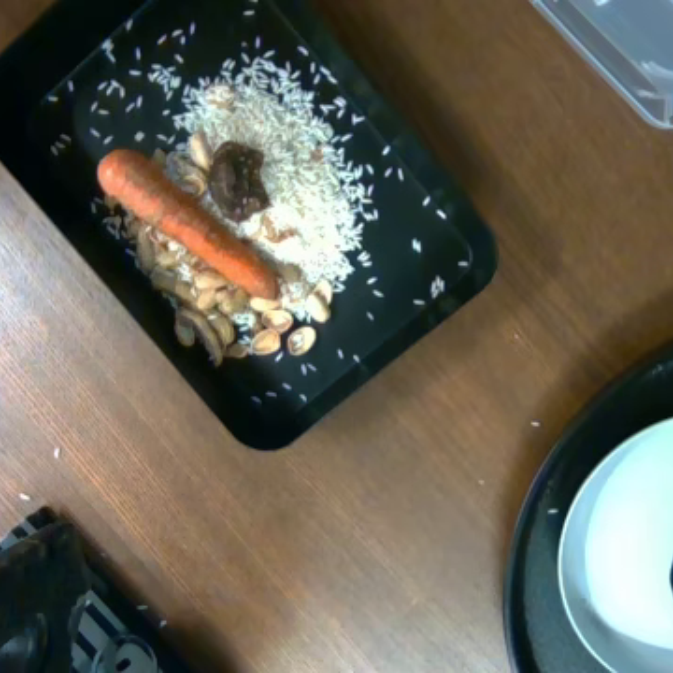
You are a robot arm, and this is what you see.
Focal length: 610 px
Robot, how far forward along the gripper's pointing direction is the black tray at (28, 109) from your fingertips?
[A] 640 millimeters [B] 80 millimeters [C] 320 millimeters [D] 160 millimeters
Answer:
[C] 320 millimeters
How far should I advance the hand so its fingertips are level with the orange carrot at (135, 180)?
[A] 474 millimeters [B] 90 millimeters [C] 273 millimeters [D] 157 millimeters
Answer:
[C] 273 millimeters
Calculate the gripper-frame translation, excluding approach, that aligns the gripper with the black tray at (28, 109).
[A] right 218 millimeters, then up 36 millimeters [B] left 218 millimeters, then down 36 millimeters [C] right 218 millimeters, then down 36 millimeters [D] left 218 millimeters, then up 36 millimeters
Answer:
[D] left 218 millimeters, then up 36 millimeters
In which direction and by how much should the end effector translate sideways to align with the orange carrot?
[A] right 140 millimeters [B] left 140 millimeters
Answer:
[B] left 140 millimeters
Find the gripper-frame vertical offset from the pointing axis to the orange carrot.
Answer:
up 2 millimeters
